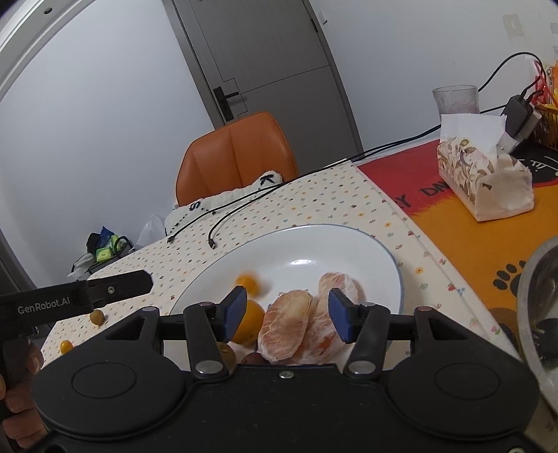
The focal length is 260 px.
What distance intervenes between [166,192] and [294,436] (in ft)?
6.18

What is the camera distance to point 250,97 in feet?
4.89

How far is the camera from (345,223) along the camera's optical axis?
328 millimetres

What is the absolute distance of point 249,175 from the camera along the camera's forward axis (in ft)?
2.89

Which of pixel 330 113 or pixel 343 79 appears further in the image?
pixel 330 113

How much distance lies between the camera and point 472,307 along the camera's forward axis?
0.15 metres

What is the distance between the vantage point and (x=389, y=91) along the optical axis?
1027mm

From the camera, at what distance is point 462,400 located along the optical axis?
3.8cm

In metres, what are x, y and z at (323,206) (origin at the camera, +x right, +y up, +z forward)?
(0.056, 0.035, 0.391)

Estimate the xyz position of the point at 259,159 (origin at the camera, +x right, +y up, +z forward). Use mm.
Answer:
(-89, 233, 836)

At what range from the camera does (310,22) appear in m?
1.30

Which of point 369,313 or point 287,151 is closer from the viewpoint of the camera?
point 369,313

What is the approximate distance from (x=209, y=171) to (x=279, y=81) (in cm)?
95.6

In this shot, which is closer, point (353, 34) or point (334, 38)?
point (353, 34)

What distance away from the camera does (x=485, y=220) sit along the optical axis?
0.22 metres

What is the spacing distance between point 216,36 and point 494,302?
1813 mm

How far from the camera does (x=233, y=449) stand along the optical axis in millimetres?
33

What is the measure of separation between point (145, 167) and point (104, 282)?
176.2 cm

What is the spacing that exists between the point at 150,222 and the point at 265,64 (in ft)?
4.15

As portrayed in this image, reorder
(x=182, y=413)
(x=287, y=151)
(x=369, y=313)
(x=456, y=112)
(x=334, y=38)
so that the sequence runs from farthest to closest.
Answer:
(x=334, y=38) > (x=287, y=151) > (x=456, y=112) > (x=369, y=313) > (x=182, y=413)

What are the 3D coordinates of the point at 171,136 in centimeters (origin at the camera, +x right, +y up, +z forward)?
(-76.4, 62.4, 153.5)

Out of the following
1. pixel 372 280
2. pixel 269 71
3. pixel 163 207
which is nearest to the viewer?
pixel 372 280

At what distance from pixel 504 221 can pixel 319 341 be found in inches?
9.35
